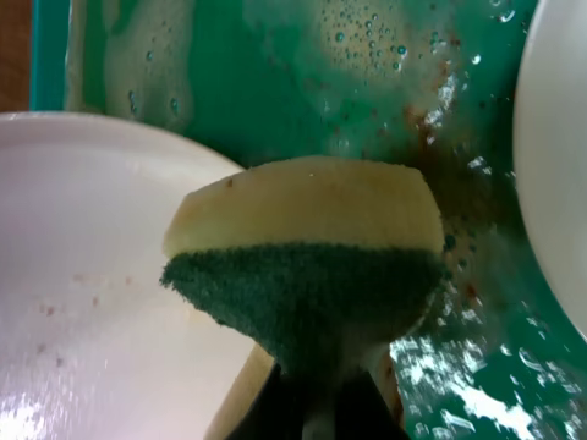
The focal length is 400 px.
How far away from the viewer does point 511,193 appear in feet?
0.399

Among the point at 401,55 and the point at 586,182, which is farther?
the point at 401,55

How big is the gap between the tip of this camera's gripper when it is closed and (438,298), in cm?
6.4

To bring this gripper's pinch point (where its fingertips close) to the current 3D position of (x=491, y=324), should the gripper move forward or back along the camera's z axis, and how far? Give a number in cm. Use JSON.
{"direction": "forward", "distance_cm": 3.6}

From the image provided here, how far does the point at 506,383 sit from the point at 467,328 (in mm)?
22

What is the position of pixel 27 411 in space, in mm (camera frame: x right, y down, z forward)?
(-98, 71, 152)

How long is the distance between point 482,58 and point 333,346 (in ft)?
0.335

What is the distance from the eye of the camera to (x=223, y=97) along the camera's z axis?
0.171 metres

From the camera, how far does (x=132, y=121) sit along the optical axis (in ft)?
0.651

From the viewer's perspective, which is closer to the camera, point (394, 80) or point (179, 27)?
point (394, 80)

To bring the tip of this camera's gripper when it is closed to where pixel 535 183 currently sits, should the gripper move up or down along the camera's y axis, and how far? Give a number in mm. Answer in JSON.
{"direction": "up", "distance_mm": 45}

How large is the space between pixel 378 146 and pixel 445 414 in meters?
0.102

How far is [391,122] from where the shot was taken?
0.449ft

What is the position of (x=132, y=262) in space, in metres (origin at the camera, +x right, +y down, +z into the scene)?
(-0.058, 0.015, 0.146)

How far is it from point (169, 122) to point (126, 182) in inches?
2.28

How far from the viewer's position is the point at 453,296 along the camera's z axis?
0.135 meters

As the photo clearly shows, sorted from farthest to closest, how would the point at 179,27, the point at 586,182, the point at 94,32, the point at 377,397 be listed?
the point at 94,32
the point at 179,27
the point at 586,182
the point at 377,397

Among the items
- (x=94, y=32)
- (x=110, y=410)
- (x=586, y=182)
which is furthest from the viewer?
(x=94, y=32)

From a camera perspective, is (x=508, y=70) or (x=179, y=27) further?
(x=179, y=27)

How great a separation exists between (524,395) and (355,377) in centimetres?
9.3

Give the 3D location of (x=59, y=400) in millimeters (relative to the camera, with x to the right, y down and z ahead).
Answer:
(-87, 67, 153)

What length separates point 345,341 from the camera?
0.236 ft

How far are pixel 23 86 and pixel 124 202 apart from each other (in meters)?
0.165

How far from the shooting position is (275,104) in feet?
0.520

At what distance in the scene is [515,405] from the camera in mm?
131

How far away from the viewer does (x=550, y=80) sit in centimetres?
10.7

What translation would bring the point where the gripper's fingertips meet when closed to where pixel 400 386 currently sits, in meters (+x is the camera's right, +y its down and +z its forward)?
(0.036, 0.030, 0.056)
